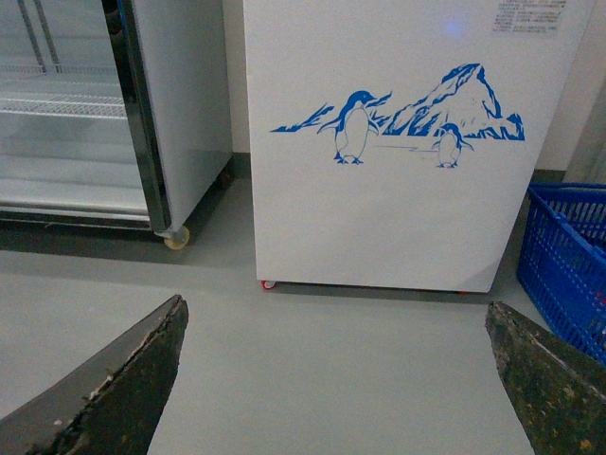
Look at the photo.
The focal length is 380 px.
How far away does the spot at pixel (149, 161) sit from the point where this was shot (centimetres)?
Around 73 centimetres
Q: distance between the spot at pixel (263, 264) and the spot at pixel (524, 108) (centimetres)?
Around 53 centimetres
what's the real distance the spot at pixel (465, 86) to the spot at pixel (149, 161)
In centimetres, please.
Around 57 centimetres
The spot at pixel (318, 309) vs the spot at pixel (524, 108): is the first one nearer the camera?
No
